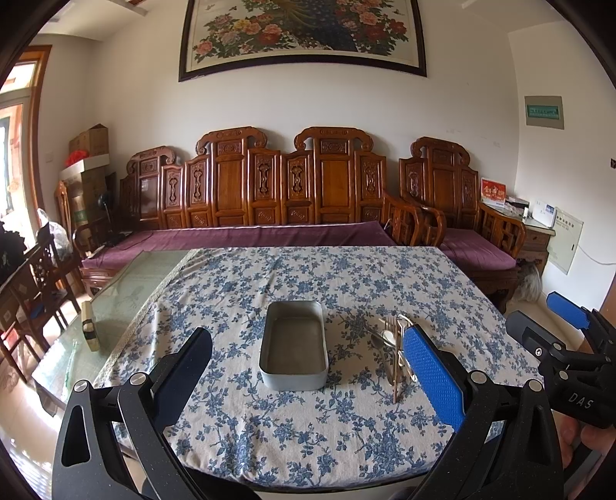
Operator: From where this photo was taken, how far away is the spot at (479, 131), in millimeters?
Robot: 1301 mm
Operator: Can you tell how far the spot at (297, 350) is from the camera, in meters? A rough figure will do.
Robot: 0.47 m
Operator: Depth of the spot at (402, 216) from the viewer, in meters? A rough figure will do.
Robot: 1.18 m
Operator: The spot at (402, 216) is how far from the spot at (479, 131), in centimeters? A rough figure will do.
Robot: 118 cm
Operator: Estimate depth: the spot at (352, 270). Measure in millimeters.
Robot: 768 mm
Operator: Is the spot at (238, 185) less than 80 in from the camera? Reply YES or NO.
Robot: YES
